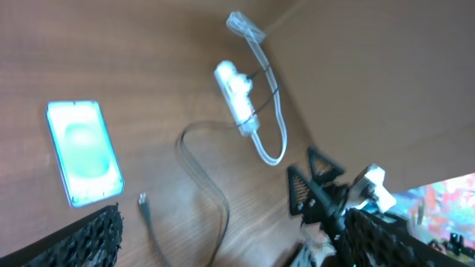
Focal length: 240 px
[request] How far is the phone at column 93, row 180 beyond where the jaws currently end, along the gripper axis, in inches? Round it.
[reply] Roughly 8 inches.
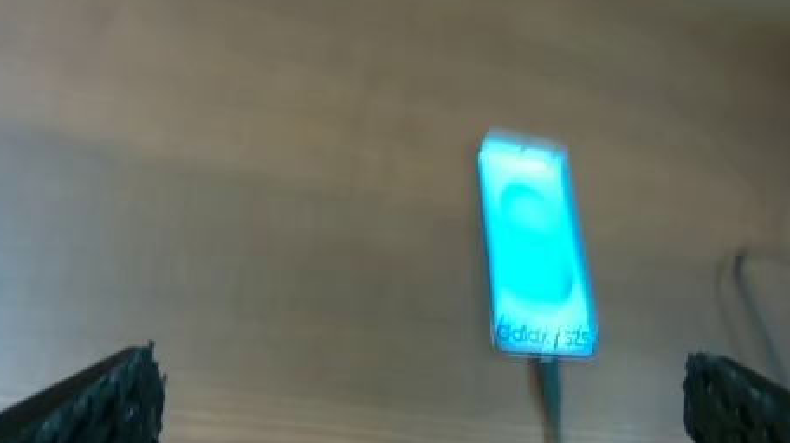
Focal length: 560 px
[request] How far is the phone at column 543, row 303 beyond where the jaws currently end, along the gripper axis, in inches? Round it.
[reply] Roughly 8 inches.
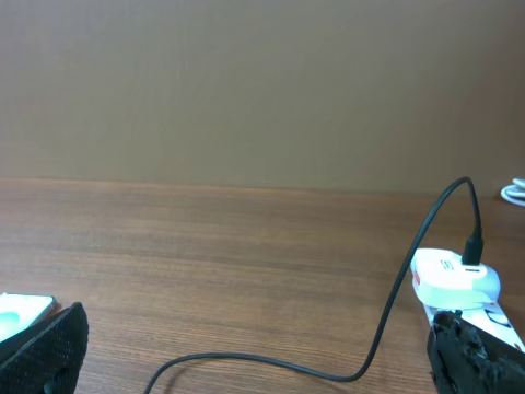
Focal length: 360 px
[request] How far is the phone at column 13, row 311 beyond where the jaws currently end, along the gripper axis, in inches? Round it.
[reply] Roughly 8 inches.
